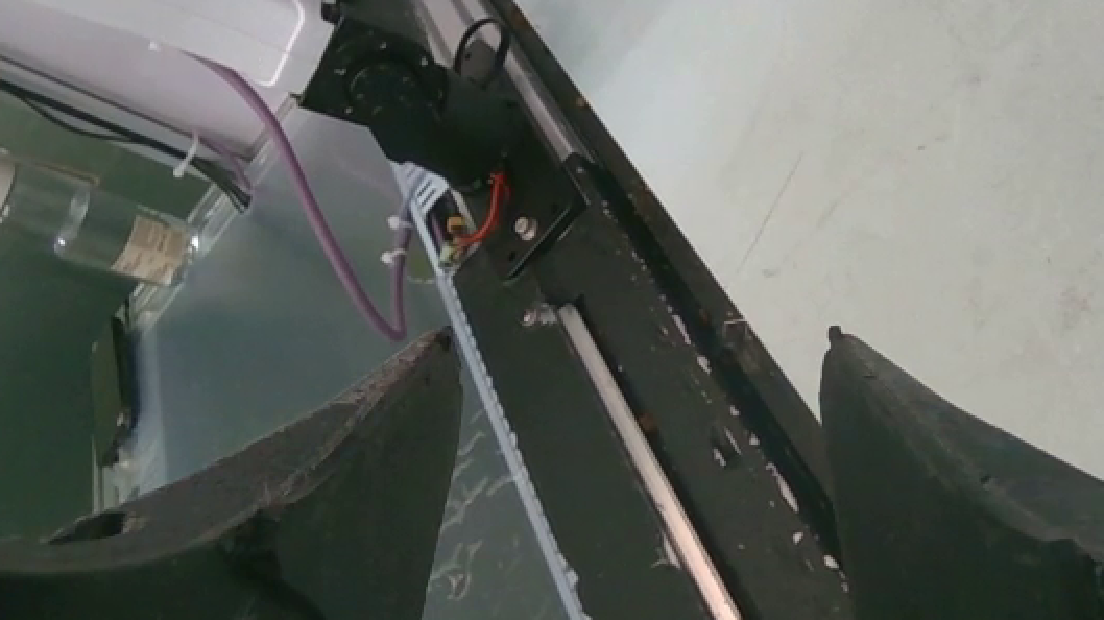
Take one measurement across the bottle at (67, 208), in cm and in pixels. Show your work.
Physical size: about 7.1 cm
Edges: (56, 254), (75, 177)
Size in pixels = sqrt((75 - 56)^2 + (254 - 177)^2) = 79 px
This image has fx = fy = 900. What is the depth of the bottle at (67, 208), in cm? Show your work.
Depth = focal length * physical size / size in pixels = 900 * 7.1 / 79 = 80.9 cm
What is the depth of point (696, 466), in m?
0.41
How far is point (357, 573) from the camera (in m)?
0.10
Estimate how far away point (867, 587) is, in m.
0.12
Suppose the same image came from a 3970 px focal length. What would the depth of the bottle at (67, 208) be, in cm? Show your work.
Depth = focal length * physical size / size in pixels = 3970 * 7.1 / 79 = 356.8 cm
